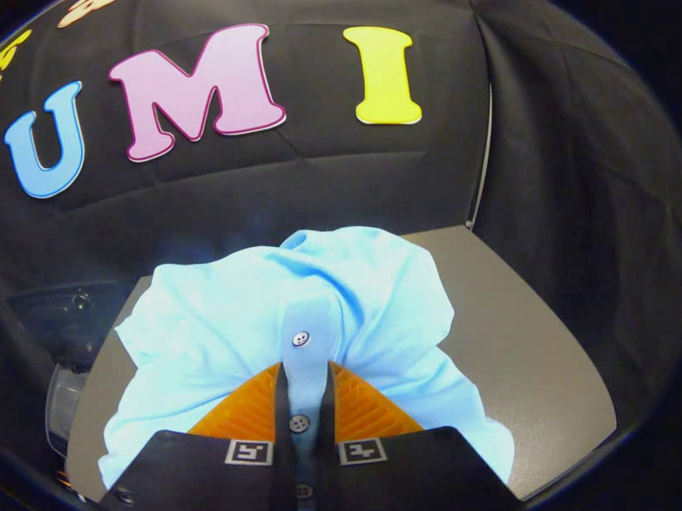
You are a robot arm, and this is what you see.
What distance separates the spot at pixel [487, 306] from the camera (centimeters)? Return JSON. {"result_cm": 19.1}
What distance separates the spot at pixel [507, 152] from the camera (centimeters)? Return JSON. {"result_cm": 58.9}
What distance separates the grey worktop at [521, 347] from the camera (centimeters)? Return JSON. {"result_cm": 15.4}
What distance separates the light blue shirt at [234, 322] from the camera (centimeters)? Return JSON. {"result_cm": 16.4}
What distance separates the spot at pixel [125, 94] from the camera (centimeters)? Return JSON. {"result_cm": 34.2}
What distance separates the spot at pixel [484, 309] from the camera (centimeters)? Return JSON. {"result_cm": 18.9}
